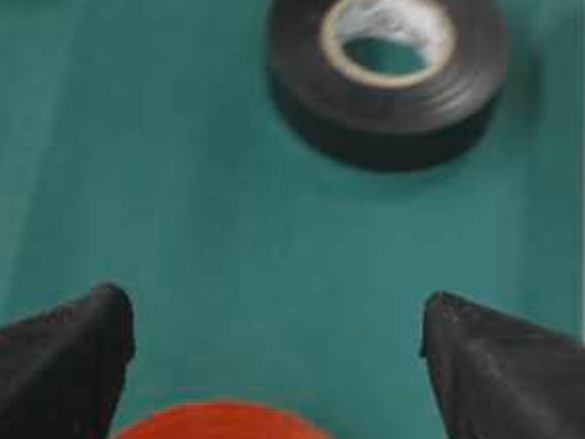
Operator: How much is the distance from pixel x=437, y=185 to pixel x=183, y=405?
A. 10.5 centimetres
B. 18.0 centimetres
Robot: A
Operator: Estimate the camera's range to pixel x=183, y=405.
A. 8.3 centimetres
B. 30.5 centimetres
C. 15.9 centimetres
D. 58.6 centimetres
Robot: B
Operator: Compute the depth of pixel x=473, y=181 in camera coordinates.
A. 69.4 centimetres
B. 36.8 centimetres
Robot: B
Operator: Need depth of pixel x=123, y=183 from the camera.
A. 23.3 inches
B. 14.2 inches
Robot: B
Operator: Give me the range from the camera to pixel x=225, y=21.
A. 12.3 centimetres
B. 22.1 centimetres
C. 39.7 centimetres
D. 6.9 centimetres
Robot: C
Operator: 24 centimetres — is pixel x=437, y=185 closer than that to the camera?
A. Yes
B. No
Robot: B
